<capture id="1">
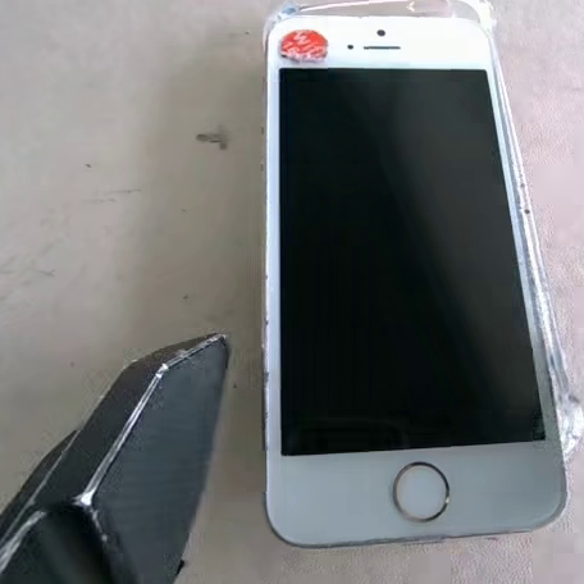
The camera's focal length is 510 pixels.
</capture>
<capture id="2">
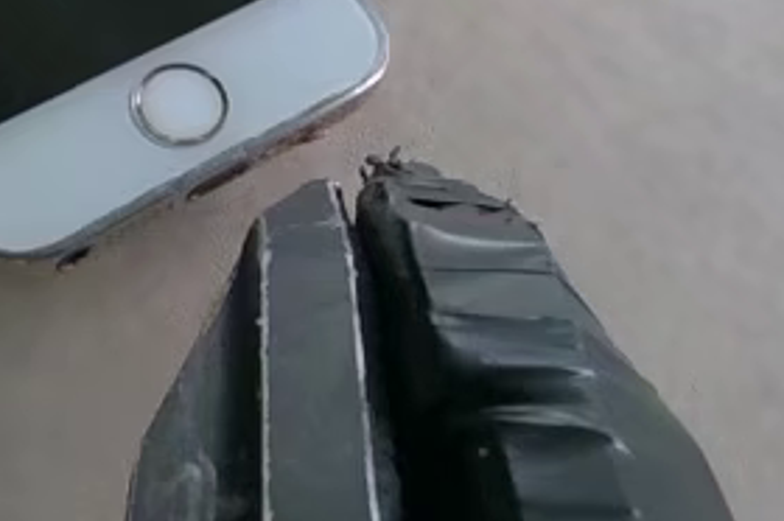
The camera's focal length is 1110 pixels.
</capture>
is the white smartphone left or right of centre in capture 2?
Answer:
left
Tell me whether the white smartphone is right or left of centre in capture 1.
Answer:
right
